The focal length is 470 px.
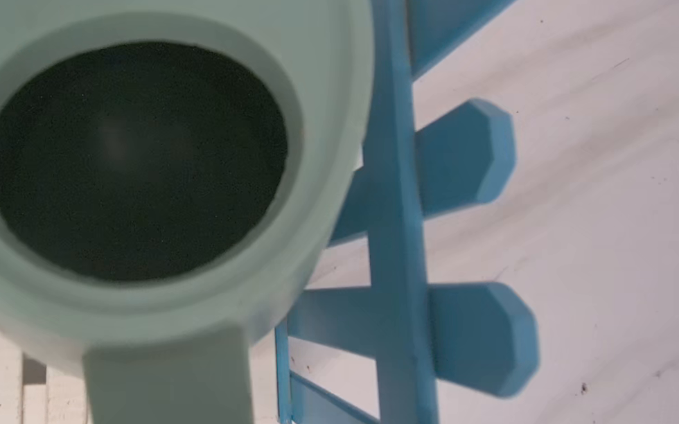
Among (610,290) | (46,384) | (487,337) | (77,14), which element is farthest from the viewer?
(610,290)

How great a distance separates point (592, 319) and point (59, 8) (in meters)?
0.335

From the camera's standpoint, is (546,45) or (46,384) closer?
(46,384)

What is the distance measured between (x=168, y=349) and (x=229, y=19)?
53 mm

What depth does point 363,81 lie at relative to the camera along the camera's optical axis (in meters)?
0.080

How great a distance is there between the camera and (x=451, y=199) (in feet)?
0.385

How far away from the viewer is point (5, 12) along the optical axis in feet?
0.202

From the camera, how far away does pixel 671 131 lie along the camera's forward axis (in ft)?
1.226

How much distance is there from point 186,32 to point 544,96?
30.8 cm

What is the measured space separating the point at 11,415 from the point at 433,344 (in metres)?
0.197

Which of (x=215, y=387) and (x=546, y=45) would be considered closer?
(x=215, y=387)

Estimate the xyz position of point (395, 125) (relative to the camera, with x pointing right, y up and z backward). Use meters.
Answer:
(0.013, 0.021, -0.130)

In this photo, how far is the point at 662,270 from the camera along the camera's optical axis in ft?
1.159

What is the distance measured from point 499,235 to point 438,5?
0.213 m

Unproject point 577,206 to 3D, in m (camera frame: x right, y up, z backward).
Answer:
(0.136, 0.002, -0.339)

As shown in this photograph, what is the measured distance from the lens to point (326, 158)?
0.080 m

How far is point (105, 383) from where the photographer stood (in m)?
0.071

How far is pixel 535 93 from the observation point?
1.124 ft

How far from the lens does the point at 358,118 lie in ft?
0.261

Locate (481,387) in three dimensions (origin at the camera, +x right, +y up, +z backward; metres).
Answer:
(0.027, -0.034, -0.110)

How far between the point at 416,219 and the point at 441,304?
0.020 meters

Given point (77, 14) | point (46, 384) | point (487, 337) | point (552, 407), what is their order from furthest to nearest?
1. point (552, 407)
2. point (46, 384)
3. point (487, 337)
4. point (77, 14)
